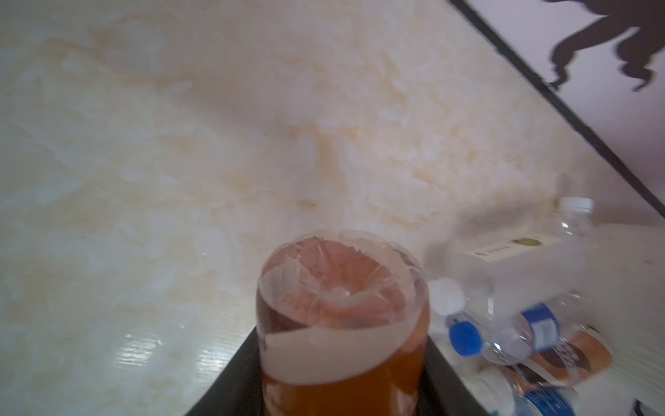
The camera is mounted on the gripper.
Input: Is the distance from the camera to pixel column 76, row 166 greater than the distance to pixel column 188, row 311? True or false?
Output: False
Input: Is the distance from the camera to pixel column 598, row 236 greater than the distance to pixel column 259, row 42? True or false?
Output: True
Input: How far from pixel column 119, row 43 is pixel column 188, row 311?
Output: 18.1 centimetres or so.
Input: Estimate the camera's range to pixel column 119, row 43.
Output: Pixel column 119, row 43 sits about 15.3 centimetres away.
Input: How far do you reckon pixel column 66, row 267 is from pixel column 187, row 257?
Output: Roughly 6.9 centimetres in a straight line.
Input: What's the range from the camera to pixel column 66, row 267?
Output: Somewhere near 15.8 centimetres.
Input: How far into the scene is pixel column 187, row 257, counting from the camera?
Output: Around 18.2 centimetres.
